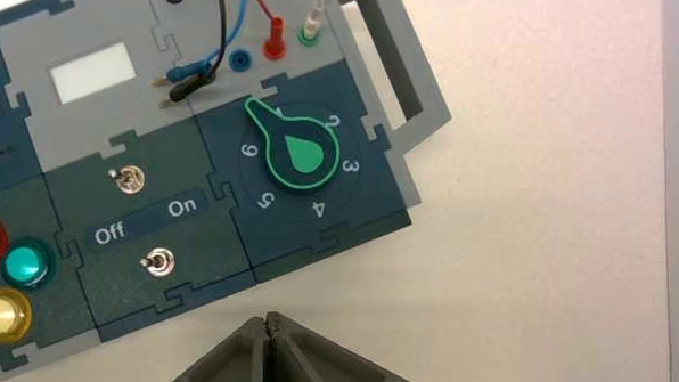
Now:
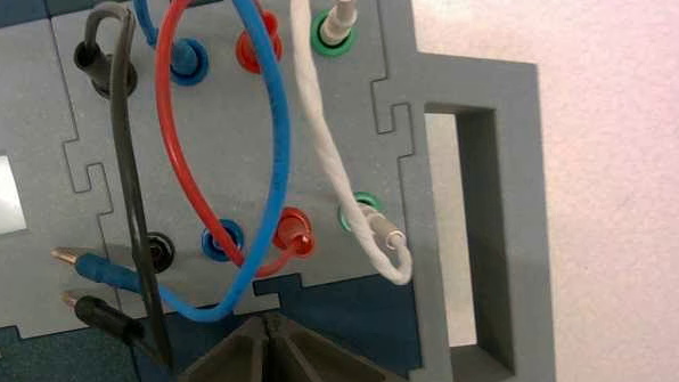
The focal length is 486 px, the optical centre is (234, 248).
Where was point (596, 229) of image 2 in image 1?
[483, 82]
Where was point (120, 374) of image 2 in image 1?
[195, 147]
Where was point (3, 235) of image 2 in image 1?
[123, 82]
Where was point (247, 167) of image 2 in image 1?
[246, 23]
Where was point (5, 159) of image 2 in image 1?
[122, 42]
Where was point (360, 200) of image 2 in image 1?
[308, 28]
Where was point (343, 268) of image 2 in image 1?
[308, 64]
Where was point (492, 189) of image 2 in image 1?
[379, 16]
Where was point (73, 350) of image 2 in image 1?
[167, 138]
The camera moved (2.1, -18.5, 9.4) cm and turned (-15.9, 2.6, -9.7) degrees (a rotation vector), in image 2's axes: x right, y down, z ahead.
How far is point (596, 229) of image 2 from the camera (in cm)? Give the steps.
Same point in image 1: (483, 82)
Lens distortion: small
Corrected for the turn = (483, 82) rotated by (15.9, -2.6, 9.7) degrees = (526, -31)
Disparity in y = -31 - 229 = -260 px
Pixels from centre = -31 - 248 = -279 px
Depth = (focal length × move down - pixels from centre × move ahead) / disparity = (486 × (-18.5) - (-279) × 9.4) / (-260) = (-8991 - (-2622.6)) / (-260) = -6368.4 / (-260) = 24.5 cm
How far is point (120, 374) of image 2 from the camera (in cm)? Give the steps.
Same point in image 1: (195, 147)
Lens distortion: small
Corrected for the turn = (195, 147) rotated by (15.9, -2.6, 9.7) degrees = (199, -15)
Disparity in y = -15 - 374 = -389 px
Pixels from centre = -15 - 248 = -263 px
Depth = (focal length × move down - pixels from centre × move ahead) / disparity = (486 × (-18.5) - (-263) × 9.4) / (-389) = (-8991 - (-2472.2)) / (-389) = -6518.8 / (-389) = 16.8 cm
